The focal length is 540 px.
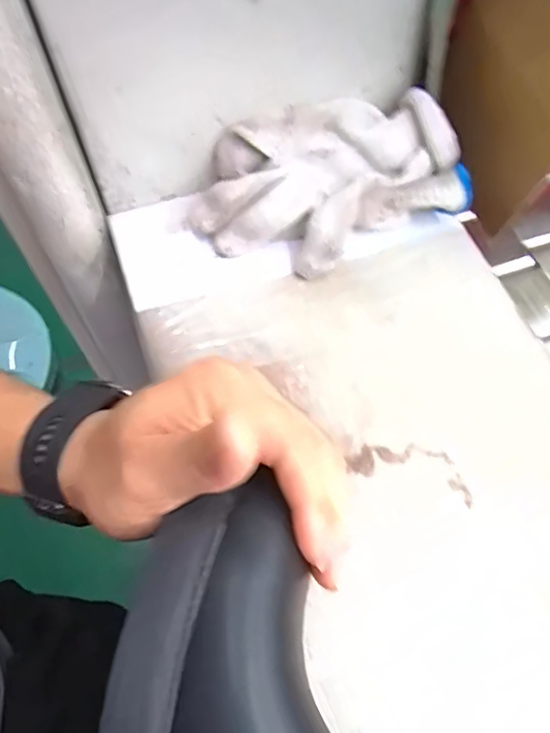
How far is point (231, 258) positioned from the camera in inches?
15.06

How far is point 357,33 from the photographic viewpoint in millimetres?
349

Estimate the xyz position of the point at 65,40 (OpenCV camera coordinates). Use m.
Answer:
(-0.114, -0.178, 0.295)

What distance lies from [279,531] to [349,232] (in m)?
0.233

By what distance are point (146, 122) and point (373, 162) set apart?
156 mm

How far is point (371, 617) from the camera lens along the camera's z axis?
0.922 feet

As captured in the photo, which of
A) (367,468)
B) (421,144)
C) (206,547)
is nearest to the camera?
(206,547)

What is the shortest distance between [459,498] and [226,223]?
9.16 inches

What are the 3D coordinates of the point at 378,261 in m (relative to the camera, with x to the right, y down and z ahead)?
(0.072, -0.073, 0.379)

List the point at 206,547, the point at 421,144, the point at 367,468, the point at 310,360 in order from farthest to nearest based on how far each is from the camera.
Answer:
1. the point at 421,144
2. the point at 310,360
3. the point at 367,468
4. the point at 206,547

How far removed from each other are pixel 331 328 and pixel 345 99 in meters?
0.168

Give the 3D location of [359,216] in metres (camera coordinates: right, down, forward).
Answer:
(0.058, -0.104, 0.374)

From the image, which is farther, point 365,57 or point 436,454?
point 365,57

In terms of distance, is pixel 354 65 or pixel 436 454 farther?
pixel 354 65

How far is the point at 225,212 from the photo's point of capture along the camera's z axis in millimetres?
374

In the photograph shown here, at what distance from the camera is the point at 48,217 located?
1.190 feet

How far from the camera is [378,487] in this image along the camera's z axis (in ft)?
1.005

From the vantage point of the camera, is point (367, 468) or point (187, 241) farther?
point (187, 241)

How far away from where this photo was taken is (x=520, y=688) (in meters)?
0.261

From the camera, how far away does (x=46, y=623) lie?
0.412 meters

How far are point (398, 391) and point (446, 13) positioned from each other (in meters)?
0.246

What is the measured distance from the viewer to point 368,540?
297mm

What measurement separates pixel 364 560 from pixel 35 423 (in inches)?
7.20
